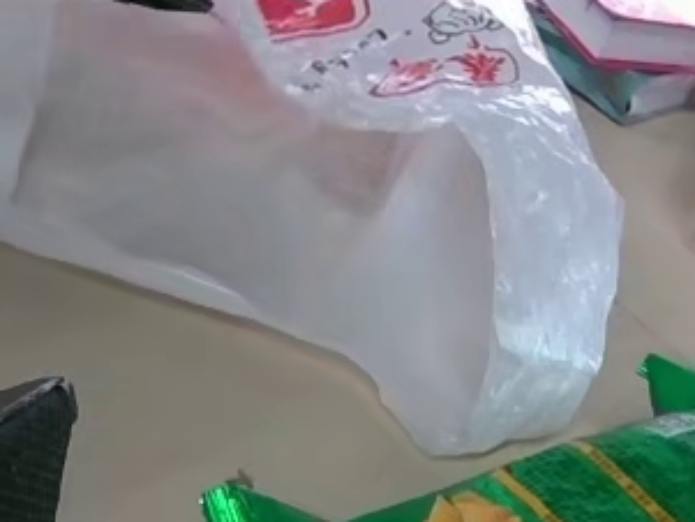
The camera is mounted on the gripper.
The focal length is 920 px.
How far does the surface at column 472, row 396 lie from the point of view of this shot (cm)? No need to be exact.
Around 30 cm

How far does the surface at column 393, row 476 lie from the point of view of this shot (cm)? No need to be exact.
Around 27 cm

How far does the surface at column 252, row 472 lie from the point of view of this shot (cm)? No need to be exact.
Around 26 cm

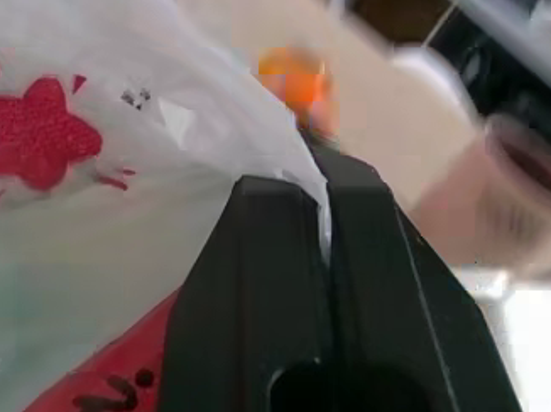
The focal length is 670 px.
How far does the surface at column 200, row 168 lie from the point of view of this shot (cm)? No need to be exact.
Around 10 cm

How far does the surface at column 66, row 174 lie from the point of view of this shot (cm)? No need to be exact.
Around 11 cm

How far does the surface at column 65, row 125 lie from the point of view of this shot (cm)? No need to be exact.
Around 11 cm

